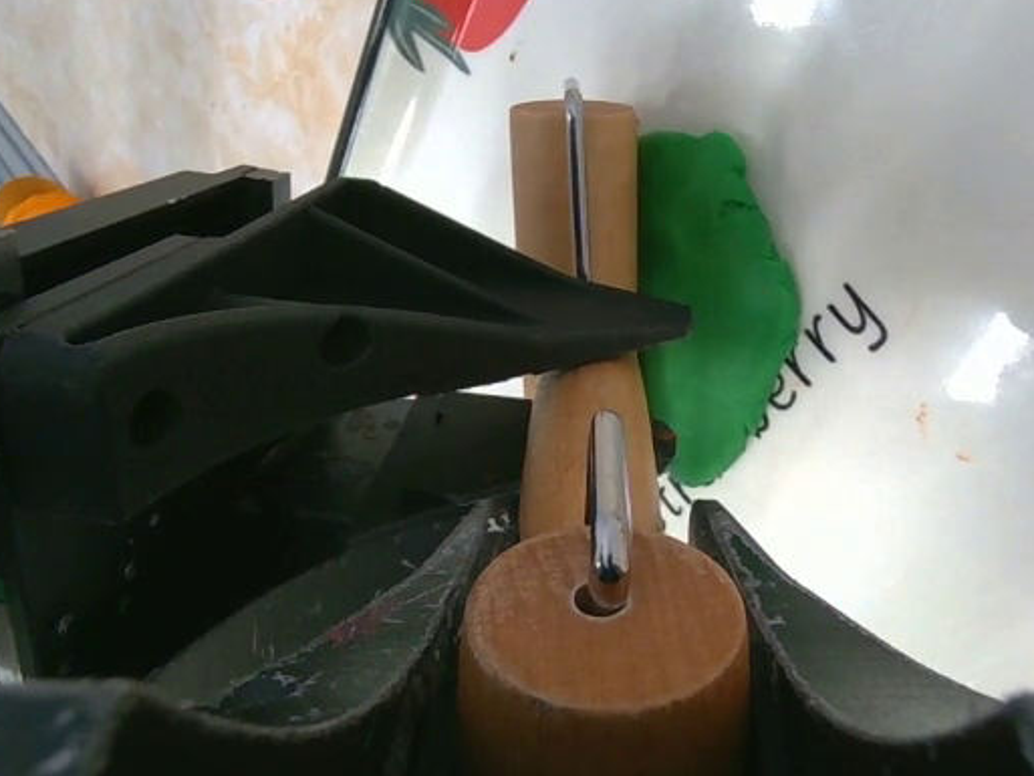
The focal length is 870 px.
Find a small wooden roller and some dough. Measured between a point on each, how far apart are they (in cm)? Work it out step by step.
Small wooden roller: at (599, 684), depth ≈ 7.8 cm
Dough: at (716, 299), depth ≈ 22.2 cm
Gap in the image plane ≈ 5.6 cm
Depth gap = 22.2 − 7.8 = 14.4 cm
Distance = √(gap in the image plane² + depth gap²) = √(5.6² + 14.4²) = 15.5 cm
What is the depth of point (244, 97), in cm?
35.5
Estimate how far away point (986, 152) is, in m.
0.171
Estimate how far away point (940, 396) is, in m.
0.193
